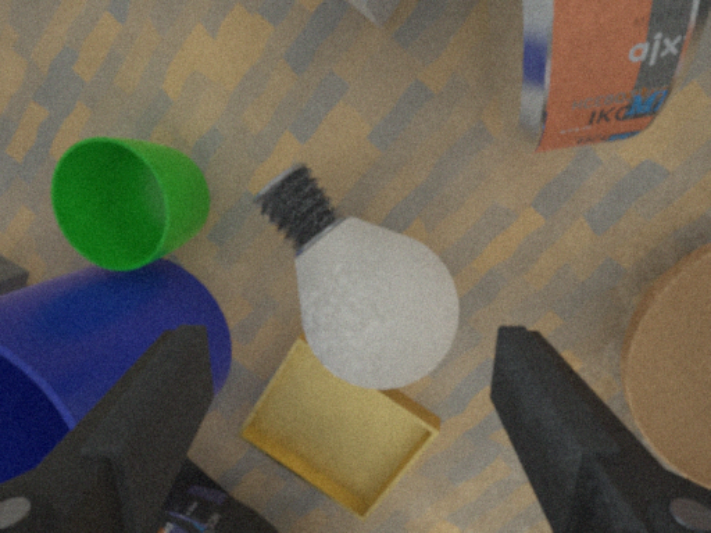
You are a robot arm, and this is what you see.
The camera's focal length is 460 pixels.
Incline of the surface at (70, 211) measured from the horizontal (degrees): 89 degrees
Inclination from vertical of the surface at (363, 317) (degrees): 76 degrees
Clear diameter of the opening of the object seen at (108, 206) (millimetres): 48 mm
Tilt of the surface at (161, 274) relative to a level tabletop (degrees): 90 degrees
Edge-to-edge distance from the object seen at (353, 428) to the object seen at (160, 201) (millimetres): 64 mm
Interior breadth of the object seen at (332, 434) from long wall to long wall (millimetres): 59 mm
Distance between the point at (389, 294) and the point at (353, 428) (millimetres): 102 mm
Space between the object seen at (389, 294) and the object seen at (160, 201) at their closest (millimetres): 31 mm
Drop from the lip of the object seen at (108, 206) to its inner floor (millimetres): 29 mm
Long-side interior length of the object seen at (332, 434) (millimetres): 70 mm
